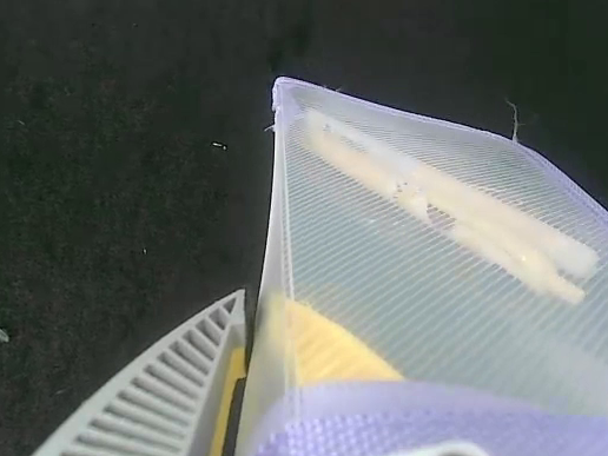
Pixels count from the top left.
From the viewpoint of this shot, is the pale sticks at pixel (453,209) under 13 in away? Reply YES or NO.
YES
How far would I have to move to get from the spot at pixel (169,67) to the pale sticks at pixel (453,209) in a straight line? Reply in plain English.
A straight line from the spot at pixel (169,67) to the pale sticks at pixel (453,209) would be 5.7 in long.
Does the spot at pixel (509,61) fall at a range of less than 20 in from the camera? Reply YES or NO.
YES
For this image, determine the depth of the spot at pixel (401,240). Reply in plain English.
The camera sees the spot at pixel (401,240) at a depth of 9.0 in.
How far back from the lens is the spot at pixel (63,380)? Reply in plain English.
The spot at pixel (63,380) has a depth from the camera of 10.0 in.
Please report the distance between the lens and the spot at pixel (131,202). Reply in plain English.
From the viewpoint of this photo, the spot at pixel (131,202) is 9.9 in away.
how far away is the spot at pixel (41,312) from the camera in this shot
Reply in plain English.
The spot at pixel (41,312) sits 9.9 in from the camera.
